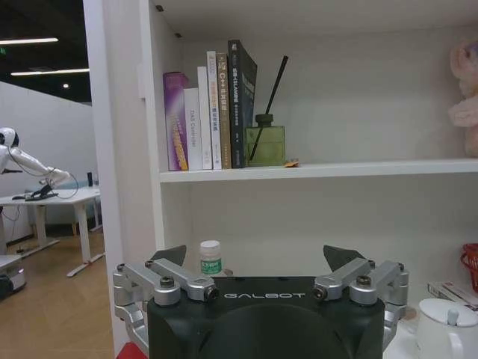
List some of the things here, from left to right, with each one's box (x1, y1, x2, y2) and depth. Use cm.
white desk: [0, 187, 105, 277], 319.5 cm
purple box: [164, 72, 188, 171], 60.7 cm
white book: [184, 88, 202, 170], 60.7 cm
white book: [197, 67, 212, 170], 59.4 cm
white pill bottle: [199, 240, 225, 276], 57.1 cm
white book: [207, 51, 222, 170], 59.1 cm
brown book: [217, 52, 232, 169], 59.0 cm
black book: [228, 40, 257, 168], 62.3 cm
green glass diffuser bottle: [246, 56, 288, 167], 66.6 cm
white ceramic mug: [416, 298, 478, 359], 47.2 cm
white book: [428, 282, 478, 313], 71.1 cm

